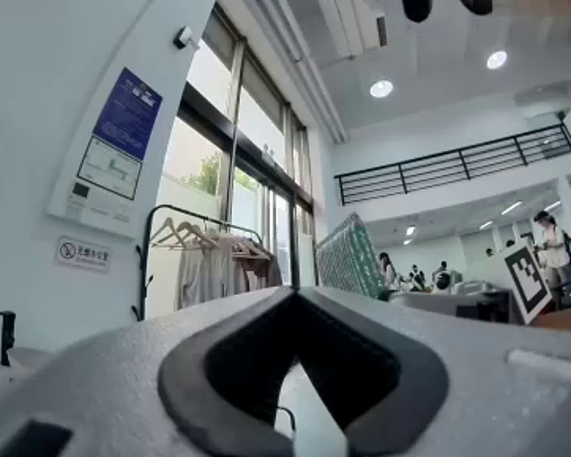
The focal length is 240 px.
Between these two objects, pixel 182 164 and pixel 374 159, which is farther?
pixel 374 159

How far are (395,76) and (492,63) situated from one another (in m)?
2.594

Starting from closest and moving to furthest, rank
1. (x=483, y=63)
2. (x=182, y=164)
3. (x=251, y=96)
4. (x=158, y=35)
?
(x=158, y=35), (x=182, y=164), (x=251, y=96), (x=483, y=63)

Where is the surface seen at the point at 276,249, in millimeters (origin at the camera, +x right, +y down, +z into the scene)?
(-122, 303, 3410)

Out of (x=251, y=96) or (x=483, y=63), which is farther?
(x=483, y=63)

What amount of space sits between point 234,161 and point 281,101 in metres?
2.805

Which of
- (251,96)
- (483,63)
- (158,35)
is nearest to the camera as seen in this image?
(158,35)

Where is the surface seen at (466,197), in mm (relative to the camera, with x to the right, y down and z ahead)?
(4175, -532, 4699)

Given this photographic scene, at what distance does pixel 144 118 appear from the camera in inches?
44.20

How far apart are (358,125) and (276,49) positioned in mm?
3910

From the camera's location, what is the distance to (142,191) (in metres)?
1.133

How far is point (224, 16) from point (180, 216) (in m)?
3.186

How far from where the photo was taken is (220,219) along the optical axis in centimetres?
226.0

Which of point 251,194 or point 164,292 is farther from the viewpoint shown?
point 251,194

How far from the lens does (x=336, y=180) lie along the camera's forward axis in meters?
6.391

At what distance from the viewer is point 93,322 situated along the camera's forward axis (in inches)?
34.32

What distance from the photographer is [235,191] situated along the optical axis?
2619 mm

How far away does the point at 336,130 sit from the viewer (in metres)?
6.137

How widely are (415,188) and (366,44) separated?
354.2 cm

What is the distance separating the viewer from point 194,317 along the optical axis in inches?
3.32

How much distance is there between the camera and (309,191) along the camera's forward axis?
203.45 inches

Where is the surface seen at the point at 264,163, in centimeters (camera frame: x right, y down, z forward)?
(-29.3, -87.5, 311.3)

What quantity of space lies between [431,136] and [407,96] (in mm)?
1230
